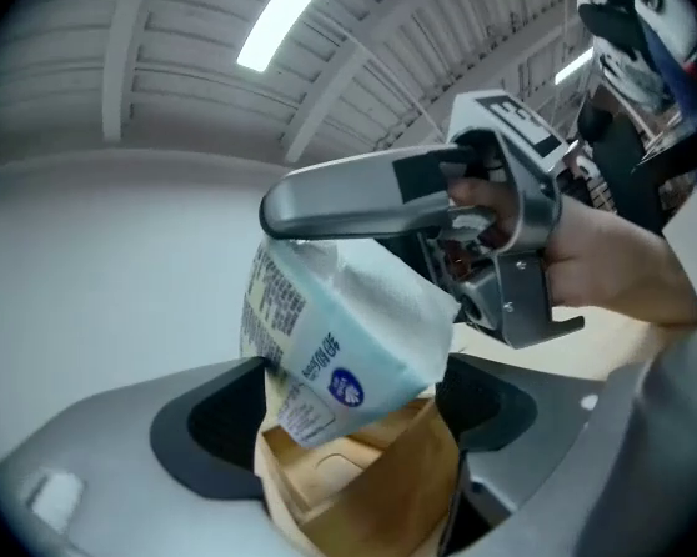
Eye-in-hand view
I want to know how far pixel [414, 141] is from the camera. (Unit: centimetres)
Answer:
Around 238.7 centimetres.
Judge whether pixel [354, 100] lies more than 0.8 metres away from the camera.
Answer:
Yes.
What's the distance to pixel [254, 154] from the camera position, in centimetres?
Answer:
It's 154.6 centimetres away.
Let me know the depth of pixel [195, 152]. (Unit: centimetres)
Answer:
111.5 centimetres.
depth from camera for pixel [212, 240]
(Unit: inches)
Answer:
44.1 inches or so.
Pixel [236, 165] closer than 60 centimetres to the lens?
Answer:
No.
